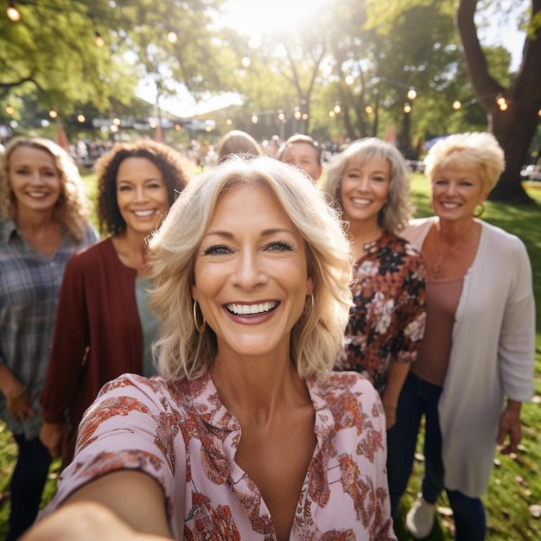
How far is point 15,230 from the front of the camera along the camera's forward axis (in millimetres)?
2605

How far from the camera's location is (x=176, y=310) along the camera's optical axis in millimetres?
1651

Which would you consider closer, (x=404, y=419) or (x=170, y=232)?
(x=170, y=232)

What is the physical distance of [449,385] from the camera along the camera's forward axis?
8.14 ft

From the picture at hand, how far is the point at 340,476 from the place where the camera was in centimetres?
142

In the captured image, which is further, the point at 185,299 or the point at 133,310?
the point at 133,310

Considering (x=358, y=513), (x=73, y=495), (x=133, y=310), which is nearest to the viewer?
(x=73, y=495)

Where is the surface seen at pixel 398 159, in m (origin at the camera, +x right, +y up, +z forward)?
(0.98, 0.84, 2.69)

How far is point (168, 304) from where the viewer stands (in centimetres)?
168

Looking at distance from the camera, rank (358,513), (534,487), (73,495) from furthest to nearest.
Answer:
(534,487) > (358,513) > (73,495)

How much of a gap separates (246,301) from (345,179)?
1663 mm

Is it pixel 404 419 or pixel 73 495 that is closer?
pixel 73 495

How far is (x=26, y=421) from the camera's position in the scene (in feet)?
8.57

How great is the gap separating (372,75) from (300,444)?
3369cm

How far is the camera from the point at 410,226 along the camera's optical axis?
3014 mm

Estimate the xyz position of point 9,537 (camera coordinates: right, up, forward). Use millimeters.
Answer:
(-1945, -1990, 2633)

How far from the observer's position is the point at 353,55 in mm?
26391

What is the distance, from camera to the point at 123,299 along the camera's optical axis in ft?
7.06

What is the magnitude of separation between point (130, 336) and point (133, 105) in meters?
42.0

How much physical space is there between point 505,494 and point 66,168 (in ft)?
15.7

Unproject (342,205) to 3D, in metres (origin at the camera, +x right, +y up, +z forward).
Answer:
(0.56, 0.51, 2.75)

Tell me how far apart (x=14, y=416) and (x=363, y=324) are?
260 centimetres

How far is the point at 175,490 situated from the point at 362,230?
6.72 feet
